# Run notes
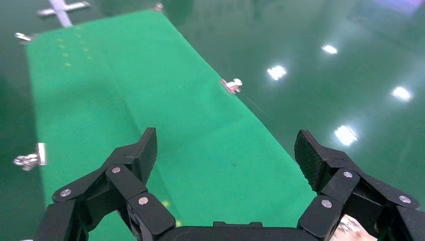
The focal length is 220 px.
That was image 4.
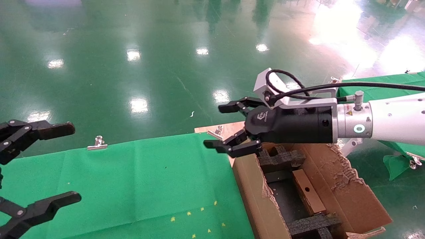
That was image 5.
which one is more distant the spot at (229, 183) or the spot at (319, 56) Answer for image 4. The spot at (319, 56) lies farther out.
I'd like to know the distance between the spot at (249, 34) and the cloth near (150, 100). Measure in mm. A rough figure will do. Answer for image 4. Somewhere around 510 mm.
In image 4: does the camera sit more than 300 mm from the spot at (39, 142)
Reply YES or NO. YES
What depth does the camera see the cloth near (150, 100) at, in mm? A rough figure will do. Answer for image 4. The camera is 727 mm from the cloth near (150, 100).
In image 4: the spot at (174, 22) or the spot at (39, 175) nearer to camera The spot at (39, 175).
